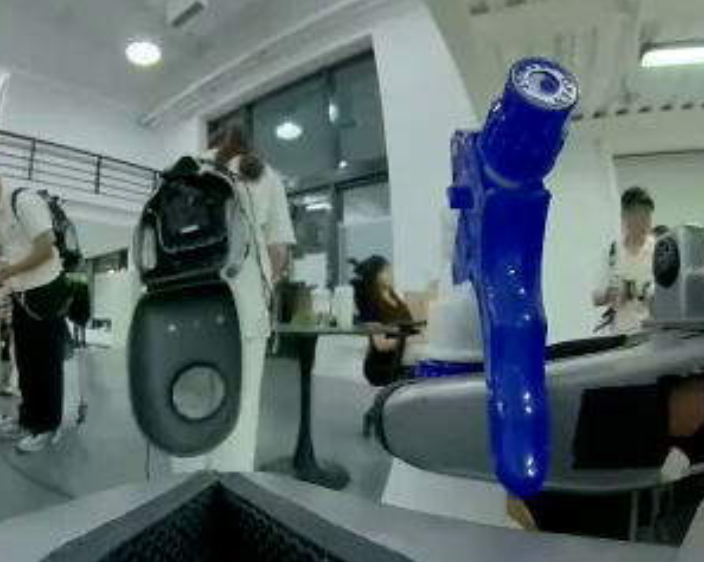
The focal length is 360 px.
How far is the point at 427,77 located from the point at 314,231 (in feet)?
8.361

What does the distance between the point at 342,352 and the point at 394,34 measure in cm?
411.6

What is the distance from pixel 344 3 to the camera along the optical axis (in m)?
4.270

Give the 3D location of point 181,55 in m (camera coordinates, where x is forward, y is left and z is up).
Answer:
(5.144, 2.614, 3.989)

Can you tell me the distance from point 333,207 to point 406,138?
1.389 metres

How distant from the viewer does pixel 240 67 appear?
16.698ft

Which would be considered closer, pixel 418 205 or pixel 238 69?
pixel 418 205

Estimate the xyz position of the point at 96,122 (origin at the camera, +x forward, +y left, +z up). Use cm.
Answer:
(501.2, 432.6, 302.5)

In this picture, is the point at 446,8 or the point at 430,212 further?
the point at 430,212

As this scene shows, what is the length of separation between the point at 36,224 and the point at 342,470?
2.002 metres

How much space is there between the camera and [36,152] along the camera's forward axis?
13.103 ft

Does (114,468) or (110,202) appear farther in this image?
(110,202)

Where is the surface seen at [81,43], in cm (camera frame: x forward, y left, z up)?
(419.3, 406.7, 416.4)

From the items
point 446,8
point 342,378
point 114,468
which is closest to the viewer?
point 114,468

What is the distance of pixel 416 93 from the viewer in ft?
14.328

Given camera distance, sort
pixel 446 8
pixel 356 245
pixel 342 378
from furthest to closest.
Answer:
1. pixel 356 245
2. pixel 342 378
3. pixel 446 8

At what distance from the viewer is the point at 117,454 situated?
1.490 metres

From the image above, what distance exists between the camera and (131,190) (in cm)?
557.3

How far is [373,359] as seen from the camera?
7.533 feet

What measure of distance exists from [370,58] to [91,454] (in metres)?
5.827

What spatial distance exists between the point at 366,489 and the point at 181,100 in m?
6.489

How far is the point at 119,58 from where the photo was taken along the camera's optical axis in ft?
15.460

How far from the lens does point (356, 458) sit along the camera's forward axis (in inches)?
74.66
